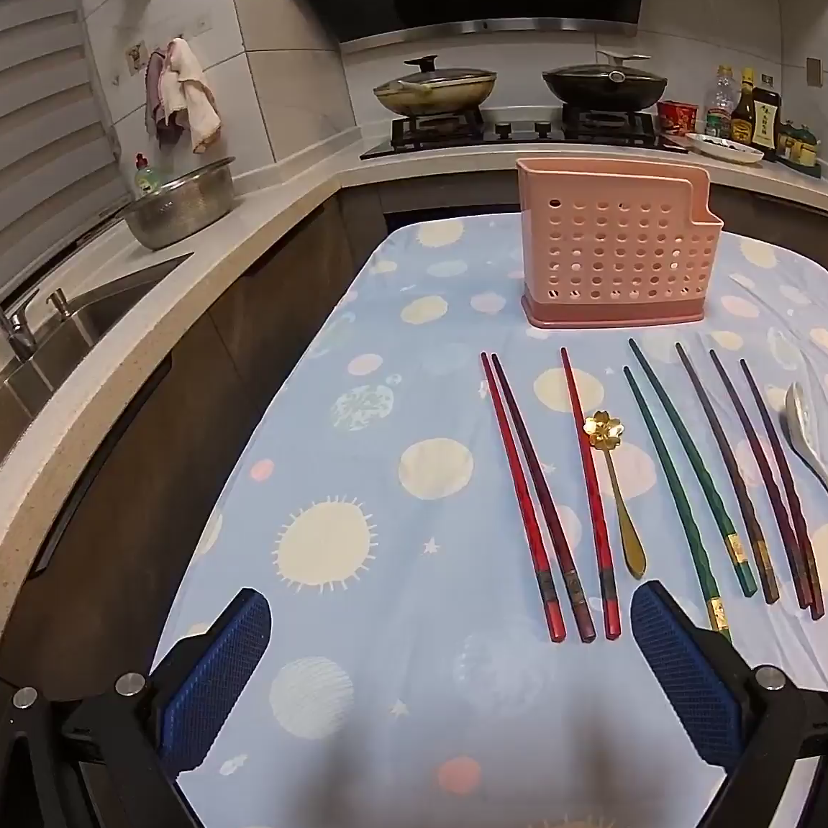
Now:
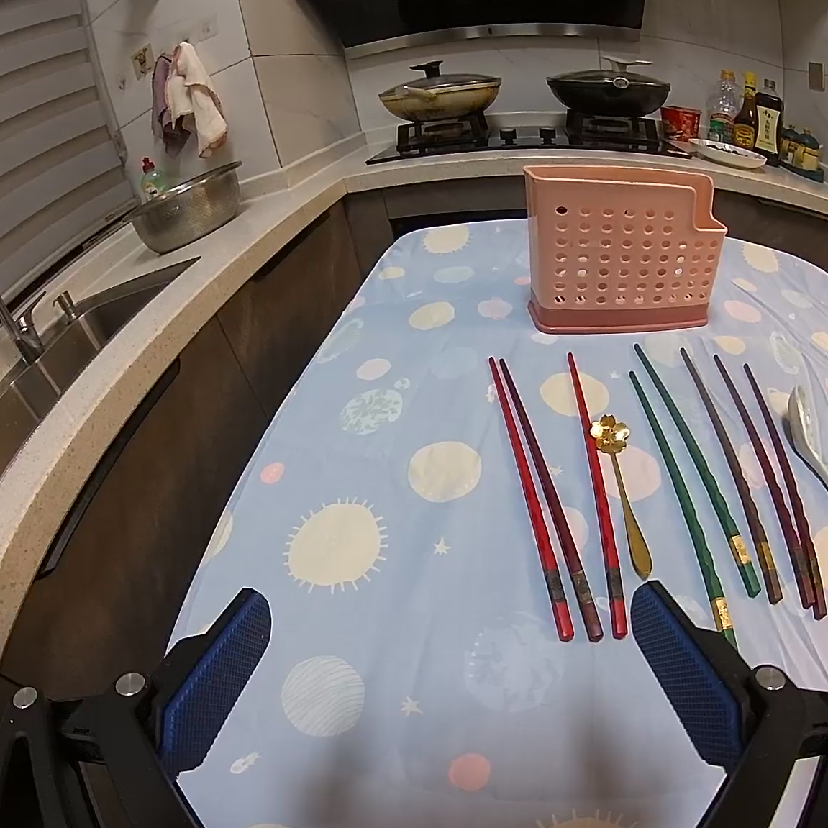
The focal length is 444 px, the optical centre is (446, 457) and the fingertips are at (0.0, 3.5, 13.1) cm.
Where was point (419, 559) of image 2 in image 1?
[409, 558]
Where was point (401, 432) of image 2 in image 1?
[391, 429]
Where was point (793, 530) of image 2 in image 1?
[791, 529]
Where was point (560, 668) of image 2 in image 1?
[551, 670]
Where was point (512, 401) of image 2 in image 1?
[504, 397]
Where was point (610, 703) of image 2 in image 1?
[606, 705]
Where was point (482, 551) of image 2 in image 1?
[472, 550]
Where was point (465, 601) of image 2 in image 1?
[455, 602]
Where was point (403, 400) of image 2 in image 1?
[394, 396]
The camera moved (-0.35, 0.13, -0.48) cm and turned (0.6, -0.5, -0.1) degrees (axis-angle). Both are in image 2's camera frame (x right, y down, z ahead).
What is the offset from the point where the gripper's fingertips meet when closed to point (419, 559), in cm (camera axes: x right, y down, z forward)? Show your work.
Same point in image 1: (409, 558)
Lens distortion: small
Without the rotation = (409, 558) rotated by (-0.6, 0.5, 0.1) degrees = (413, 563)
Parallax in x = 413 - 419 = -6 px, too small to triangulate
Estimated depth ≈ 25.5 cm
Right of the camera ≈ -1.6 cm
Down from the camera ≈ 6.0 cm
From the fingertips = (right, down, depth) - fingertips = (-1.6, 6.0, 25.5) - (0.0, 3.5, 13.1) = (-1.6, 2.5, 12.4) cm
Between the fingers? no
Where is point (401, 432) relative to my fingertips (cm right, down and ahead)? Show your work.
Same point in image 1: (391, 429)
Lens distortion: small
Without the rotation = (391, 429) rotated by (-0.6, 0.5, 0.1) degrees = (395, 434)
Parallax in x = 395 - 401 = -6 px, too small to triangulate
Estimated depth ≈ 32.7 cm
Right of the camera = (x - centre x) · depth / focal length = (401 - 446) · 32.7 / 444 = -3.3 cm
Down from the camera = (y - centre y) · depth / focal length = (432 - 457) · 32.7 / 444 = -1.8 cm
From the fingertips = (right, down, depth) - fingertips = (-3.3, -1.8, 32.7) - (0.0, 3.5, 13.1) = (-3.3, -5.3, 19.6) cm
Between the fingers? no
